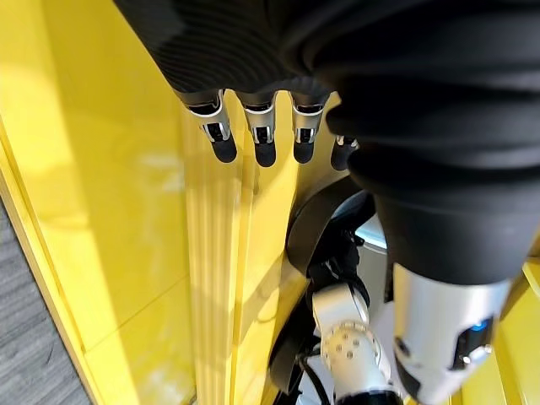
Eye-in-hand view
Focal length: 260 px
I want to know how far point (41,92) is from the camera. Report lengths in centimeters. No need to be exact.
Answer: 29
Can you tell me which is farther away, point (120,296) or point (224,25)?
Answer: point (120,296)
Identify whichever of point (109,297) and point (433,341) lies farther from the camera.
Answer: point (109,297)
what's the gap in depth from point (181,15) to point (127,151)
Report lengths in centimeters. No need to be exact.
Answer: 36
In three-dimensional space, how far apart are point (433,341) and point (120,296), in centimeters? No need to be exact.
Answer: 56
